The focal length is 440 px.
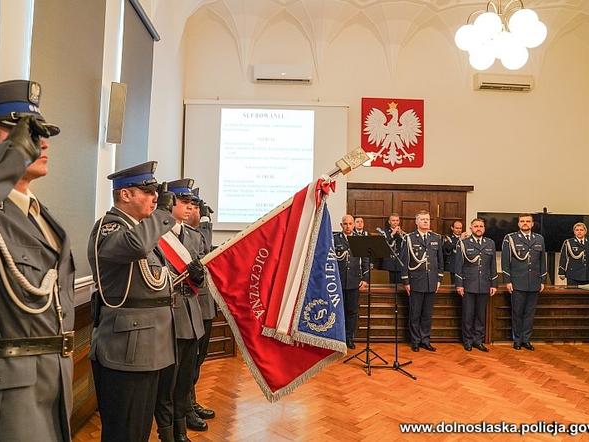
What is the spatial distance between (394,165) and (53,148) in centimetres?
600

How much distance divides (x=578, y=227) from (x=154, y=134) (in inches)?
234

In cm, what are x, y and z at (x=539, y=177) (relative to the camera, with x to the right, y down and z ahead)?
(426, -76, 776)

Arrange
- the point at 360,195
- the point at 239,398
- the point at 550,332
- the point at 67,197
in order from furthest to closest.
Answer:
the point at 360,195 → the point at 550,332 → the point at 239,398 → the point at 67,197

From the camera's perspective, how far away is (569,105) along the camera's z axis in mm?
7822

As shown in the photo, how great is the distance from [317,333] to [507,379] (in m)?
2.98

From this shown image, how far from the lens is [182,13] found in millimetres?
5954

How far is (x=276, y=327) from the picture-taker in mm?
2012

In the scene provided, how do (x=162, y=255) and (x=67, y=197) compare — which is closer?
(x=162, y=255)

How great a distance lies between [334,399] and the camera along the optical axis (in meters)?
3.47

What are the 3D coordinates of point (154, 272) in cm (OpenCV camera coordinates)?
(-60, 22, 187)

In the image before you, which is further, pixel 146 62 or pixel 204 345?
pixel 146 62

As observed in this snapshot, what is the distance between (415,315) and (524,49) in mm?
3033

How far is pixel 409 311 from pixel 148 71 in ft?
13.3

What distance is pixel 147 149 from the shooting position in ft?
15.3

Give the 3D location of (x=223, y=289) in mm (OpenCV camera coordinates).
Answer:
(-344, 331, 2110)

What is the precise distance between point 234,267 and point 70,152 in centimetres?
140

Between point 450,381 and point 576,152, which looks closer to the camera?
point 450,381

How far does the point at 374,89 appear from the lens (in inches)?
301

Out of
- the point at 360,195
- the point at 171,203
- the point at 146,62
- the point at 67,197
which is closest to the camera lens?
the point at 171,203

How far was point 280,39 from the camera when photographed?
758 centimetres

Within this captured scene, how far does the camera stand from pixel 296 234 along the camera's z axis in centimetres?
212

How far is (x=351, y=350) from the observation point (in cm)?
514
